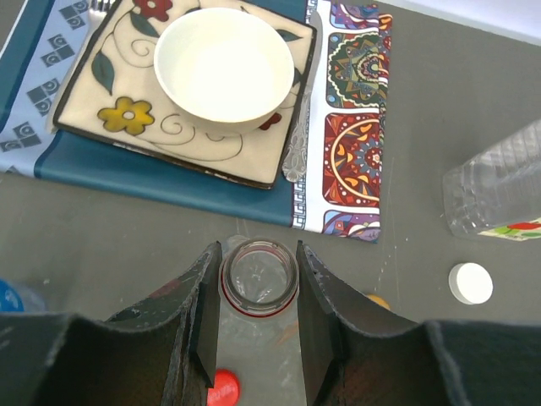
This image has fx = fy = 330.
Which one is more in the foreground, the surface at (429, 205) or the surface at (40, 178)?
the surface at (40, 178)
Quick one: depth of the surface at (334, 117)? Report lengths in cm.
36.4 centimetres
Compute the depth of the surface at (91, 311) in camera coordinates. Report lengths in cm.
27.2 centimetres
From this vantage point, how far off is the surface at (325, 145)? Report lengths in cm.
35.2 centimetres
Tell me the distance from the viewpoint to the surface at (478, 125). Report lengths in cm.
39.8 centimetres
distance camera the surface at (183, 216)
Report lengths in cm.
30.8 centimetres
